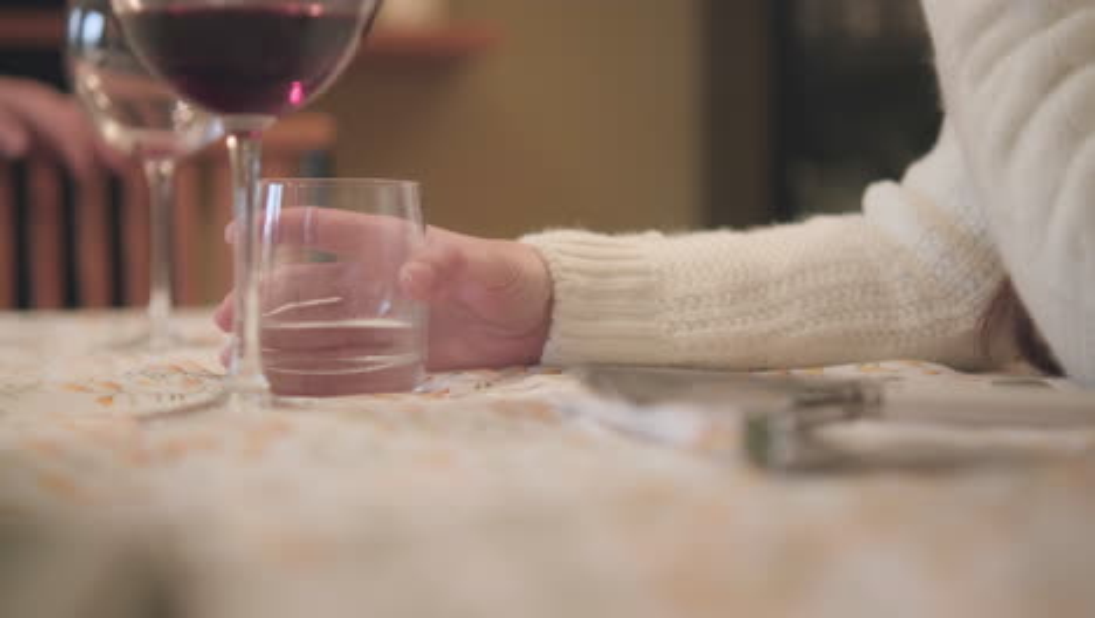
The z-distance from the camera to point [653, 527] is fifty-six centimetres.
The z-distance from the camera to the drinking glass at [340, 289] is seventy-eight centimetres.
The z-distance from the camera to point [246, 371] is seventy-one centimetres.
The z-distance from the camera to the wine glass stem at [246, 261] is seventy centimetres.
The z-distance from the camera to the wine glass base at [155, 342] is one hundred two centimetres.
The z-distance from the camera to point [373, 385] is seventy-eight centimetres.
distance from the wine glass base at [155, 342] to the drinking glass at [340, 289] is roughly twenty-seven centimetres
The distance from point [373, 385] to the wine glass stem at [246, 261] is eleven centimetres.
